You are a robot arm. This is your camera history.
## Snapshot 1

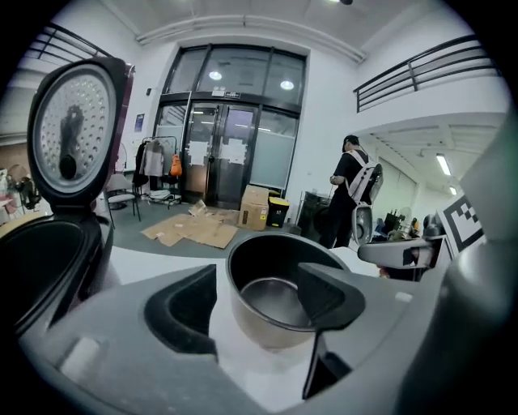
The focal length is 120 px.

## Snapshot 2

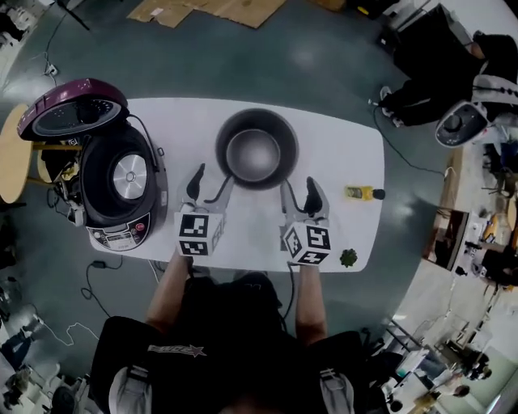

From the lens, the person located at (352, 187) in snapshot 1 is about 1.01 m away.
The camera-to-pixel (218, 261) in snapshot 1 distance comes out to 0.37 m.
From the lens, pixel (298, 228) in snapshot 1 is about 2.20 m away.
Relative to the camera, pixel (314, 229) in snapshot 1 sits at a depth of 1.93 m.
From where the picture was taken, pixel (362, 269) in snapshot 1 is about 0.39 m away.
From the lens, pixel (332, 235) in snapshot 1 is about 1.22 m away.
